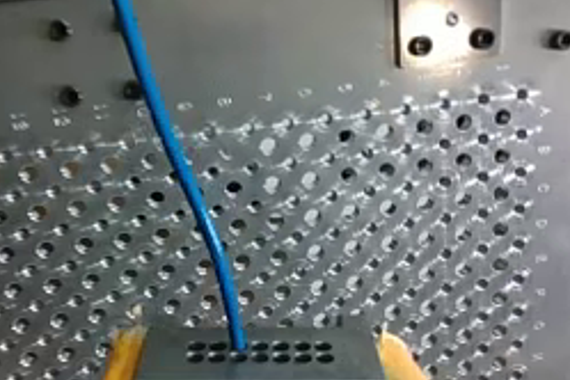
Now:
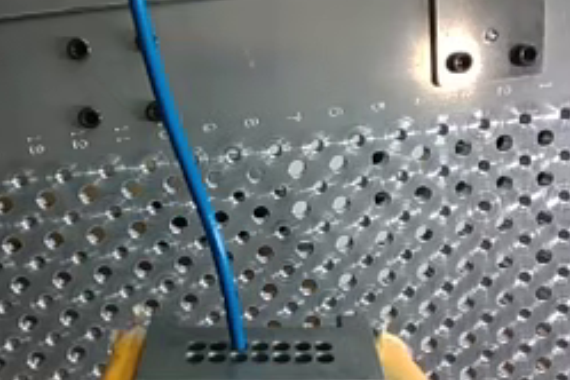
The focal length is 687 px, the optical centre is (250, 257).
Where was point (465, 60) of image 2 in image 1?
[426, 44]
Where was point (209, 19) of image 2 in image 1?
[184, 2]
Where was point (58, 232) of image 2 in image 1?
[41, 205]
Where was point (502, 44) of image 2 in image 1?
[462, 28]
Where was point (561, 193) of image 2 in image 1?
[518, 170]
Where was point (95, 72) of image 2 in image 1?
[75, 52]
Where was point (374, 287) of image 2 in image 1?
[341, 258]
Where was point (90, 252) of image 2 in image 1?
[71, 225]
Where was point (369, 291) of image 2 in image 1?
[337, 263]
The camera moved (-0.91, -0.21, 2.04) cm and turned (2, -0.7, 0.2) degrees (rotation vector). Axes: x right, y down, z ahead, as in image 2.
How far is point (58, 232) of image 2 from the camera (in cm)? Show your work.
Same point in image 1: (41, 205)
Lens distortion: small
With the camera's turn undone = (41, 205) rotated by (-2, 0.7, -0.2) degrees = (50, 230)
Disparity in x = 50 - 58 = -8 px, too small to triangulate
Depth ~ 33.1 cm
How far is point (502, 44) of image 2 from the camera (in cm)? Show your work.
Same point in image 1: (462, 28)
Lens distortion: small
With the camera's turn undone = (462, 28) rotated by (-2, 0.7, -0.2) degrees = (468, 53)
Disparity in x = 468 - 502 = -34 px
Pixels from centre = 468 - 250 = 218 px
Depth = (focal length * move right - pixels from centre * move ahead) / disparity = (687 * (-0.91) - 218 * 2.04) / (-34) = (-625.17 - 444.72) / (-34) = -1069.89 / (-34) = 31.5 cm
